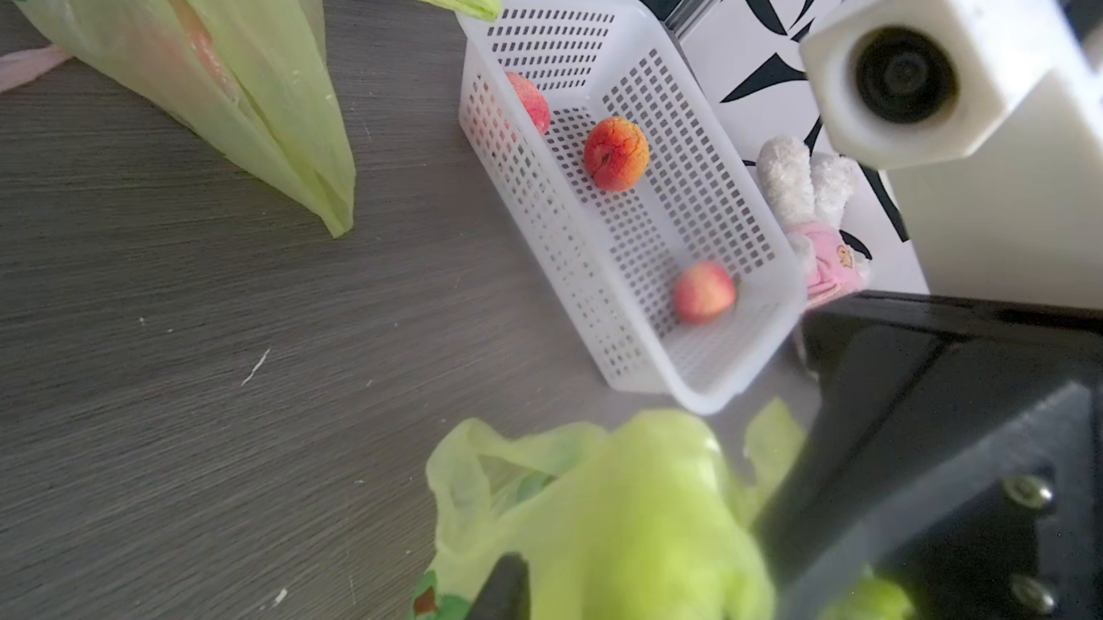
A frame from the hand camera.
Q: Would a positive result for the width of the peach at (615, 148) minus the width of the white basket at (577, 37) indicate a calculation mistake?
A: yes
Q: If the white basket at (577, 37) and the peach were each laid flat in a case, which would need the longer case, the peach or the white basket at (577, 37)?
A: the white basket
